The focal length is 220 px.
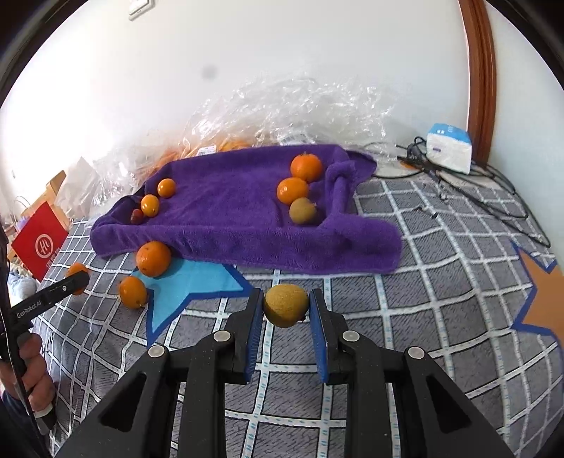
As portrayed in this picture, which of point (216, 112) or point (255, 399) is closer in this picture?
point (255, 399)

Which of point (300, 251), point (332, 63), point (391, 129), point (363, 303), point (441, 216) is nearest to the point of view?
point (363, 303)

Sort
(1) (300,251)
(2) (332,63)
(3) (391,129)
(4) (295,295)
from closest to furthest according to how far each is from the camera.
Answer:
(4) (295,295) < (1) (300,251) < (2) (332,63) < (3) (391,129)

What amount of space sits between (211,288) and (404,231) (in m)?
0.19

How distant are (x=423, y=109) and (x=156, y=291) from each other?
59.6cm

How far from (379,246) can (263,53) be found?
45.1 cm

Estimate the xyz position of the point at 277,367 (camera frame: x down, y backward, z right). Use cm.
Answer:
(8.4, -12.6, -0.6)

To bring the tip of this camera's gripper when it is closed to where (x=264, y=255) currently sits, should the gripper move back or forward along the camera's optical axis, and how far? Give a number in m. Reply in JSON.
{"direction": "forward", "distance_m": 0.054}

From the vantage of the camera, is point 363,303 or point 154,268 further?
point 154,268

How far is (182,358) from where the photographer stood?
6.7 centimetres

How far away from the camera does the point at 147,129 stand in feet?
1.50

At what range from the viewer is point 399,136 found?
1.359 ft

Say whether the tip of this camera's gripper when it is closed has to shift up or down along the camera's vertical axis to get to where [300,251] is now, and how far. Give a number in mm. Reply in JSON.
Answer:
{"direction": "up", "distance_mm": 27}

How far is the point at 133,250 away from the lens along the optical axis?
0.773ft

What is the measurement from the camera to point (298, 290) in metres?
0.11

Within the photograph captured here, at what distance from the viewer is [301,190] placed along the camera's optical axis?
0.775 ft

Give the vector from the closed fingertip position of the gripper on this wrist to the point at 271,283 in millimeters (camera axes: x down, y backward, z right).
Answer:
(0, -50, -13)

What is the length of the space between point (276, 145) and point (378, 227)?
0.839ft

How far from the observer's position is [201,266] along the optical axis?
205mm

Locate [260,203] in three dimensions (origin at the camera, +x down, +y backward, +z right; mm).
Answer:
(-45, -262, -31)

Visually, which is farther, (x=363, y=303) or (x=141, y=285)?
(x=141, y=285)

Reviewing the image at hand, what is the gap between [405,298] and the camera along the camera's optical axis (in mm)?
146

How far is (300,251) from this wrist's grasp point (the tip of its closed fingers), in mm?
51

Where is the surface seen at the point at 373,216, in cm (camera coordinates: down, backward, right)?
(-2.6, -22.2, 9.4)

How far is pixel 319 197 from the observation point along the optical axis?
25.0 cm

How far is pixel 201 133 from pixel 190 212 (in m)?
0.24

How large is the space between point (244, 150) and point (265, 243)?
0.23 m
